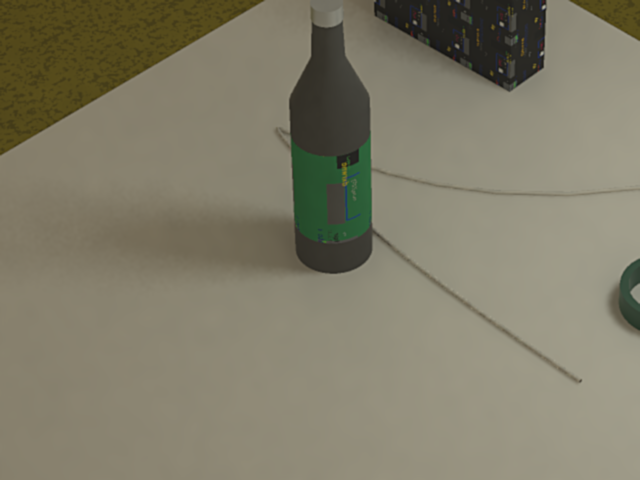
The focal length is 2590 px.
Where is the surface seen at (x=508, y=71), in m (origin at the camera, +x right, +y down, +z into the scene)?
(0.196, -0.176, 2.695)

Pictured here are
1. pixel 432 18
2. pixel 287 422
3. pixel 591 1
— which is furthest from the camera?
pixel 591 1

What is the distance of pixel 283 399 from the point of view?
2.390 meters

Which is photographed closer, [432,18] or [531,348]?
[531,348]

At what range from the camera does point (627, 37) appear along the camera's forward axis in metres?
2.776

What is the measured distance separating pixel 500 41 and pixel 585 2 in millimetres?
1725

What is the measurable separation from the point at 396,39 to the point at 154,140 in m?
0.300

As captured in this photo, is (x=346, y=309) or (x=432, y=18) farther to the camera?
(x=432, y=18)

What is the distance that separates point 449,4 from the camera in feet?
8.886

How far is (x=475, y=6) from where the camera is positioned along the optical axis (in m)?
2.679

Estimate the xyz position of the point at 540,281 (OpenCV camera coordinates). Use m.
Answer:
(0.213, 0.040, 2.498)

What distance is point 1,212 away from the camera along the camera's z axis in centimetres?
259.3

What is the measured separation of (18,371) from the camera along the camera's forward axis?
2.426 m

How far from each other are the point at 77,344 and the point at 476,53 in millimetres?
560

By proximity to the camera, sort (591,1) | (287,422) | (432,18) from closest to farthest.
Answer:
(287,422) < (432,18) < (591,1)

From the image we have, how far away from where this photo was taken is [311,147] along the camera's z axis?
2.411 metres

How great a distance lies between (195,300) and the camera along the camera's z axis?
2491 mm

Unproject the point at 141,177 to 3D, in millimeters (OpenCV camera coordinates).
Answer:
(-181, -63, 2627)

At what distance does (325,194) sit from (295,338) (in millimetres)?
139

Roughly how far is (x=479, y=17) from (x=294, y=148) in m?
0.345

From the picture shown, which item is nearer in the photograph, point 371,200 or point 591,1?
point 371,200

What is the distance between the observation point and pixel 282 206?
2.588 metres

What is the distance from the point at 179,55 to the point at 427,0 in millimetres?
273
